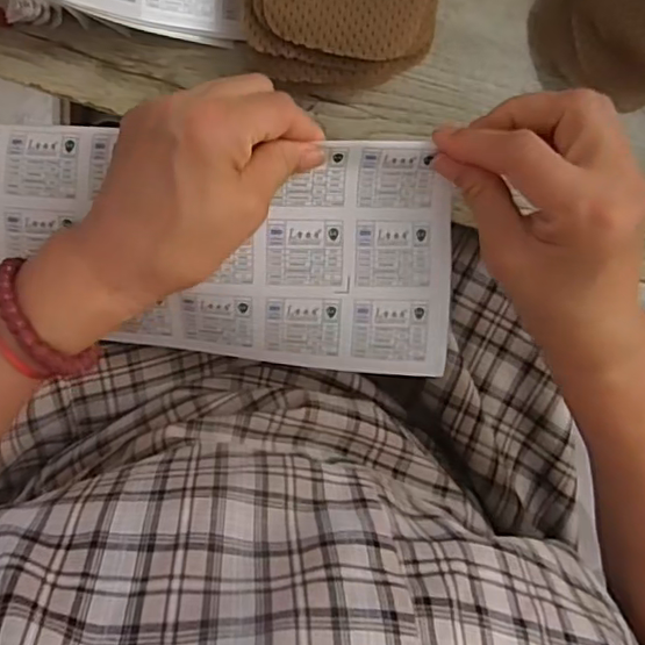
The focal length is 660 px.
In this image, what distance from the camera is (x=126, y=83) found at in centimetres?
35.9

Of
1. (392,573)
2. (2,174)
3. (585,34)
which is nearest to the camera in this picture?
(392,573)

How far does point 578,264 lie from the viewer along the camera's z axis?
28.2 cm

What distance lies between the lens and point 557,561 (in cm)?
31.0

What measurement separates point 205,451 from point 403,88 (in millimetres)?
231

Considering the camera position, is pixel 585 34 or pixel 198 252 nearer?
pixel 198 252

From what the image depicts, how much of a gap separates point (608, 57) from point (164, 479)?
316mm

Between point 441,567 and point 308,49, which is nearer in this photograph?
point 441,567

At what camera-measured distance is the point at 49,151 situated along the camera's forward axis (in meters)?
0.315

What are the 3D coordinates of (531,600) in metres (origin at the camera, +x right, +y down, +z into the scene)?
(0.076, 0.099, 0.270)

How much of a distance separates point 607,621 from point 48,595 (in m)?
0.216

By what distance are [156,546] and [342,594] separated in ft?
0.213

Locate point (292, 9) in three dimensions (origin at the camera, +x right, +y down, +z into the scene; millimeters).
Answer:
(-16, -165, 326)

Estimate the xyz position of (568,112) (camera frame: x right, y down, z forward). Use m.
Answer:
(0.104, -0.092, 0.280)

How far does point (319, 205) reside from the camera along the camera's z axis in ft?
1.074

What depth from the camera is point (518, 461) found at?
46.0 centimetres

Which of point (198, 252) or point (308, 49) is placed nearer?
point (198, 252)

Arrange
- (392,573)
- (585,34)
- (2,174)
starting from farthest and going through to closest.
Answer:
(585,34) > (2,174) > (392,573)

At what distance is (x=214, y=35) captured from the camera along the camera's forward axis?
35.5 cm

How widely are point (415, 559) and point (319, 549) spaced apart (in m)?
0.036

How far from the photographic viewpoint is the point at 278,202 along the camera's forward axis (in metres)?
0.323

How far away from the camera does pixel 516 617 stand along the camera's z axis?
260 mm

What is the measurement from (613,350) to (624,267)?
0.136 feet
